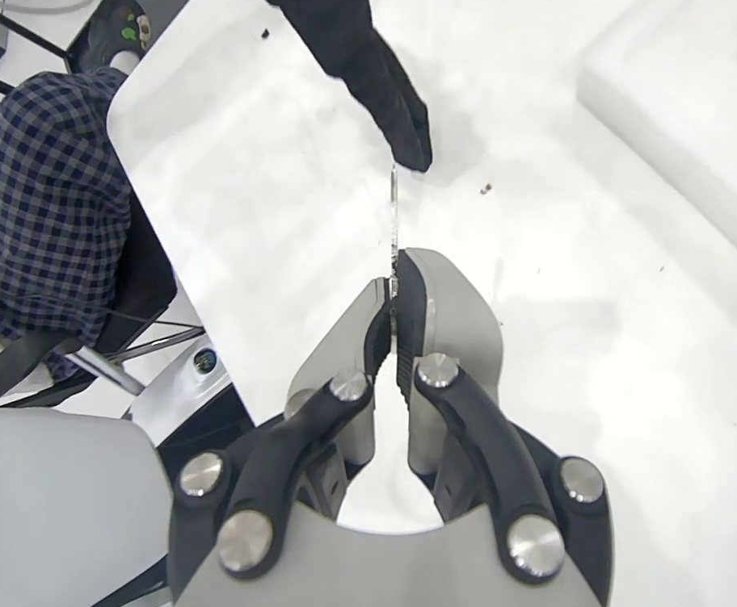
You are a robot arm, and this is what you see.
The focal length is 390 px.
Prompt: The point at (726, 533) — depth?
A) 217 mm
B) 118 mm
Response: A

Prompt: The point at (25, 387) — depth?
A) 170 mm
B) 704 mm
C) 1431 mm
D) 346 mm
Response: B

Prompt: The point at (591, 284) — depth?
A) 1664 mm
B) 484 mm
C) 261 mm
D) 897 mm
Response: C

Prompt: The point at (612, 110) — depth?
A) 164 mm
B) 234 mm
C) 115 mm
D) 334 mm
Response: B

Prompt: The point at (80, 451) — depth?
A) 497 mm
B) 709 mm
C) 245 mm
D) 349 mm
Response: D

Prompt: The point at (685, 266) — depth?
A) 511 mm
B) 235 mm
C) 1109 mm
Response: B

